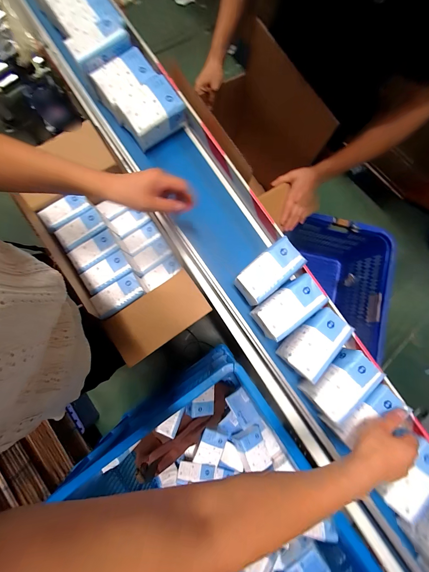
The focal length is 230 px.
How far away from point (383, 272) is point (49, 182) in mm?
1217

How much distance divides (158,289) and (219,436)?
58.2 centimetres

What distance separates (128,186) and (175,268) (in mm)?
321

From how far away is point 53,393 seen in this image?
0.338 meters

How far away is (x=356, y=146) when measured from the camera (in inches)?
19.50

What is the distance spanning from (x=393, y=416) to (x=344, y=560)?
2.435ft

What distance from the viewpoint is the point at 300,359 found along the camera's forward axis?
0.387 meters

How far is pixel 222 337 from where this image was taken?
4.183ft

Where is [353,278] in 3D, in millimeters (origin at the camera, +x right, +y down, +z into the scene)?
(699, -36, 1137)

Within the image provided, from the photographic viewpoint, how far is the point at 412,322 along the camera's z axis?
49.19 inches

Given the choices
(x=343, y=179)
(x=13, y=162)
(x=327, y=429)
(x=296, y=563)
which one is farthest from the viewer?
(x=343, y=179)

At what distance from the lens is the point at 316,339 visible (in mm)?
387

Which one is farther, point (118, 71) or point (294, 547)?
point (294, 547)

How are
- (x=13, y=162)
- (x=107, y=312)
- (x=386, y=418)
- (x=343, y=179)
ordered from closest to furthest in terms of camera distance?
(x=13, y=162)
(x=386, y=418)
(x=107, y=312)
(x=343, y=179)

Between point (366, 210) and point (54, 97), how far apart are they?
1548mm

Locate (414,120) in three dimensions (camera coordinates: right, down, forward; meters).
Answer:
(0.380, -0.315, 0.431)

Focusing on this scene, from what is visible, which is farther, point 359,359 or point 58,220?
point 58,220

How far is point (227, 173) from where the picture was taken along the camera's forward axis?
1.643ft

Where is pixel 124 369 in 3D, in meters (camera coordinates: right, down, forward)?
(-0.468, 0.431, 1.173)

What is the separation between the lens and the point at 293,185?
1.900ft

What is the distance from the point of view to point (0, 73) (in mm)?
855

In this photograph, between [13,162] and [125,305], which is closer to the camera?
[13,162]

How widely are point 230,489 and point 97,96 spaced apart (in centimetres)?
76.9
